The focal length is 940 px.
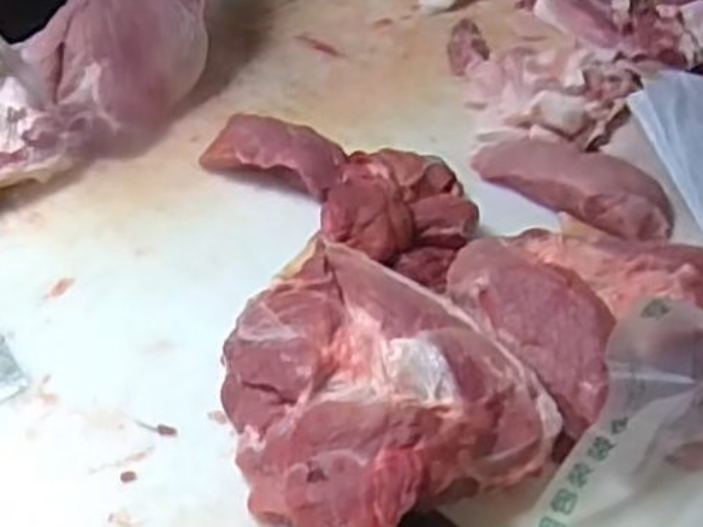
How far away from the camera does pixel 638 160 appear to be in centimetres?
122.5

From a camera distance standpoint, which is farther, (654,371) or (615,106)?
(615,106)

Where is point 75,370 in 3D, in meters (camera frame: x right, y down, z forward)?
(-0.281, 0.109, 0.938)

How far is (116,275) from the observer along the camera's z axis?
1030mm

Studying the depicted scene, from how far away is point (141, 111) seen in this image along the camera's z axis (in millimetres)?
1167

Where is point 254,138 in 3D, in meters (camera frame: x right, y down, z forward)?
(-0.118, -0.153, 1.135)

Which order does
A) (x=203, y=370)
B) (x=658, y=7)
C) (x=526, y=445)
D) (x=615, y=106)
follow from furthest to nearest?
(x=658, y=7), (x=615, y=106), (x=203, y=370), (x=526, y=445)

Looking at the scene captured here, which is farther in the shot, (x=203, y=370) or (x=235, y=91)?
(x=235, y=91)

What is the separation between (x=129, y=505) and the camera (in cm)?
83.6

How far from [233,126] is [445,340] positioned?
17.23 inches

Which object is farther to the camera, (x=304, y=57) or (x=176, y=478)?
(x=304, y=57)

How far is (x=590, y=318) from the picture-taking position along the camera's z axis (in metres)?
0.896

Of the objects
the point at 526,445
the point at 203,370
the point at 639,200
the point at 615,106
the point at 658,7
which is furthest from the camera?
the point at 658,7

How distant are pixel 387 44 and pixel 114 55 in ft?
1.380

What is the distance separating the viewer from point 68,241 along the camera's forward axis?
3.473 ft

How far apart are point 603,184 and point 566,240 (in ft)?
0.540

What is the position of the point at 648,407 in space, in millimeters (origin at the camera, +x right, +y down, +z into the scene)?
(264, 128, 868)

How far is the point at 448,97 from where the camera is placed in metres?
1.292

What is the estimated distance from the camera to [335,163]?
43.67 inches

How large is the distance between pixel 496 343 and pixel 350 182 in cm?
24.8

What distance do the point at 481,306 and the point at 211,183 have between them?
0.384 m

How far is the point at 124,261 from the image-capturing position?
1.045 meters

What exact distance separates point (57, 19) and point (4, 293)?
1.269 feet
